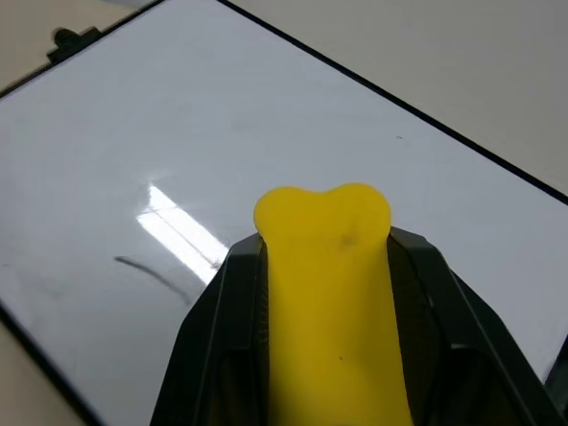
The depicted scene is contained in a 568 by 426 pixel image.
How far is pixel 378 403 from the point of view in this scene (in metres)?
0.078

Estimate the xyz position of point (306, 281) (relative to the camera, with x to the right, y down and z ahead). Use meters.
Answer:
(0.005, 0.016, 0.091)

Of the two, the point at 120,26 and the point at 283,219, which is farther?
the point at 120,26

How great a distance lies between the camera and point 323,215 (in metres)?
0.097

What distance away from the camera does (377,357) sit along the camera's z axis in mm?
82

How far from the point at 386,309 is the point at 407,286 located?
1.2 centimetres

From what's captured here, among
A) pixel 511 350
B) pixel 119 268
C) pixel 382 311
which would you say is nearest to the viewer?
pixel 511 350

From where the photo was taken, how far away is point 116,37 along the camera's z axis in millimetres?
224

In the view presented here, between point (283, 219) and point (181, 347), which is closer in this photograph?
point (181, 347)

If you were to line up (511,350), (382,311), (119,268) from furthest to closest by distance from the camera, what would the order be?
1. (119,268)
2. (382,311)
3. (511,350)

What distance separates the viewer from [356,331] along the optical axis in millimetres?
85

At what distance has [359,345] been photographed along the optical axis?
0.084 m

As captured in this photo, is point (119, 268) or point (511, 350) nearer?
point (511, 350)

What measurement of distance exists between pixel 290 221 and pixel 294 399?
0.041 meters

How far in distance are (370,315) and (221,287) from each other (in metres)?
0.036

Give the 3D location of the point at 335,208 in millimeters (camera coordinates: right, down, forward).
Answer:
(13, -1, 97)

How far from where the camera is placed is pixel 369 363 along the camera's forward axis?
82mm

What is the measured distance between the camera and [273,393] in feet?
0.265

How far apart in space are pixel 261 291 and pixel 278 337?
18mm

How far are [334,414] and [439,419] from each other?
0.068ft

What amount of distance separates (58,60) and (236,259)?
7.81 inches

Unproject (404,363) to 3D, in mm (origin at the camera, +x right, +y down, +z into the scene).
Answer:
(25, 32, 79)

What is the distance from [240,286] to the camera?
0.073 meters
